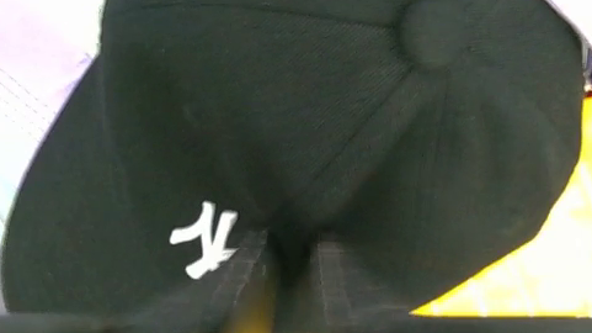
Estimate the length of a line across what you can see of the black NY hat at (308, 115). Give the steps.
True size ≈ 18.6 cm
Edge pixels: (59, 115), (580, 115)
Apparent size = 580 - 59 = 521 px
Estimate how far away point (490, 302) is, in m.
0.28
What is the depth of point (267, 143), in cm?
13.4
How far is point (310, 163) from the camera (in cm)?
13.3
